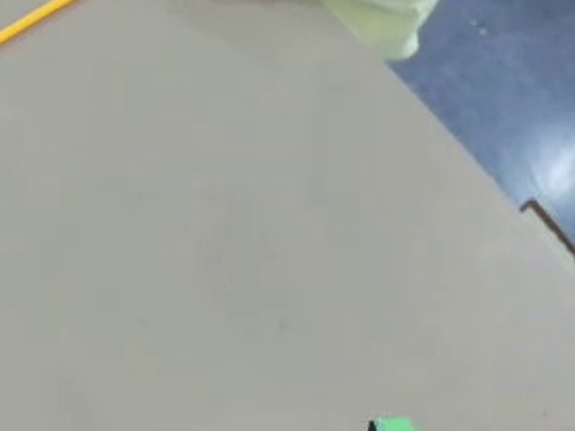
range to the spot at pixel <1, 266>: 45.1 cm
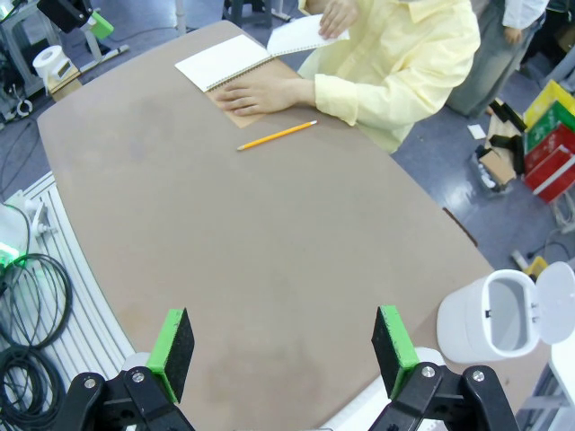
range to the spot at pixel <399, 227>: 58.1 cm
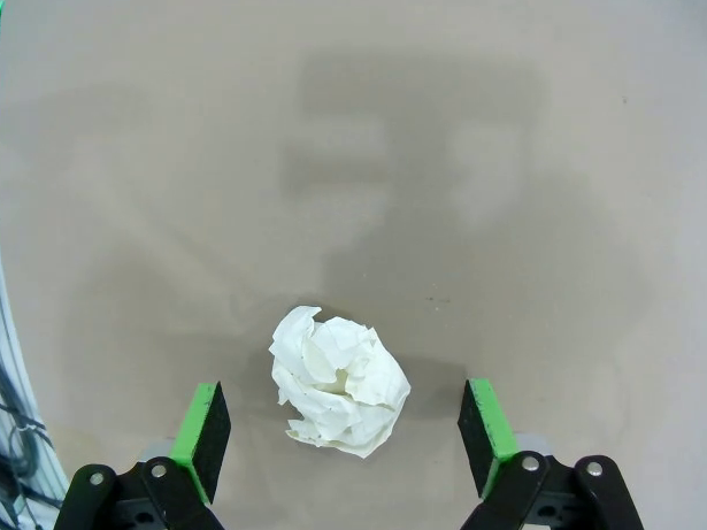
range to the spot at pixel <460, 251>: 13.6 cm
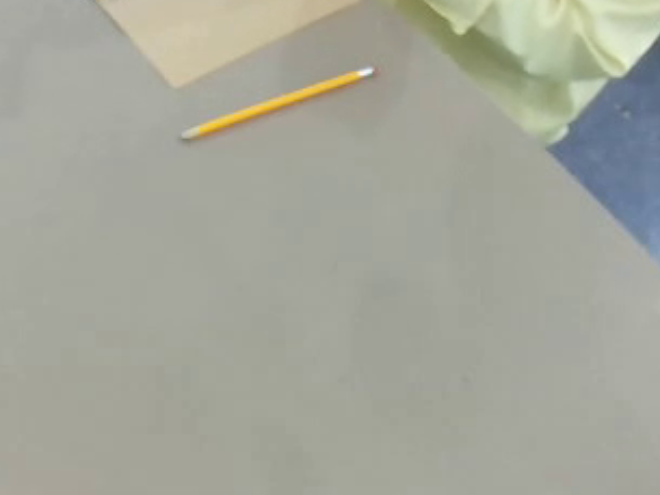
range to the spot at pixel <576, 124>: 190.9 cm
